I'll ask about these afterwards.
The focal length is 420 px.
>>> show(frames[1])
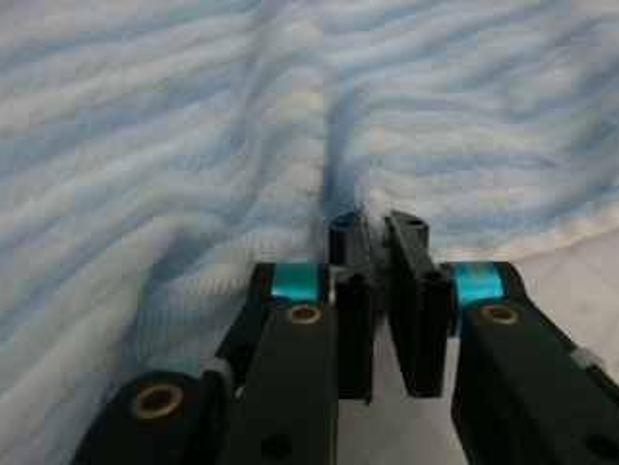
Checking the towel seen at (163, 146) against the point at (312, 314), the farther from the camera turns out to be the towel seen at (163, 146).
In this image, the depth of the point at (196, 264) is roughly 10 centimeters.
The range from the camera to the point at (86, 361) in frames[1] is 10 centimeters.
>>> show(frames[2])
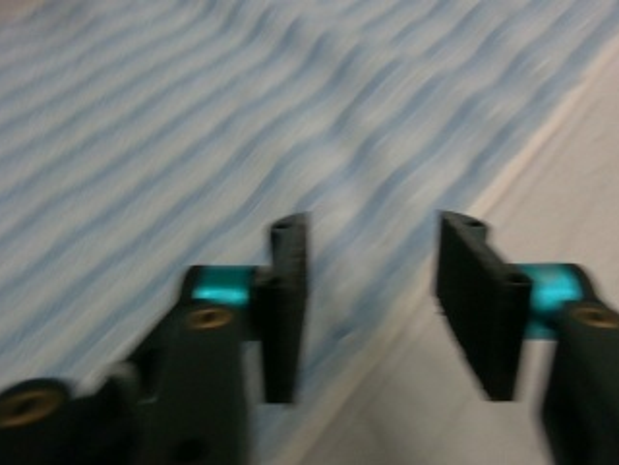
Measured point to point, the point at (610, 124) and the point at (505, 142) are 5 centimeters apart.
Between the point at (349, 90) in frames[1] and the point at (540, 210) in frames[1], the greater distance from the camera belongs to the point at (349, 90) in frames[1].
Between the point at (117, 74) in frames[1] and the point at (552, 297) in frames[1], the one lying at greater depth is the point at (117, 74) in frames[1].
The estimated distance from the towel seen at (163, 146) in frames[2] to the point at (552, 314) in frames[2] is 15 centimeters.
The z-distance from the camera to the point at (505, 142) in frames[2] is 16 centimeters.
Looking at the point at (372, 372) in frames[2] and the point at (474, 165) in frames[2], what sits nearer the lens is the point at (372, 372) in frames[2].
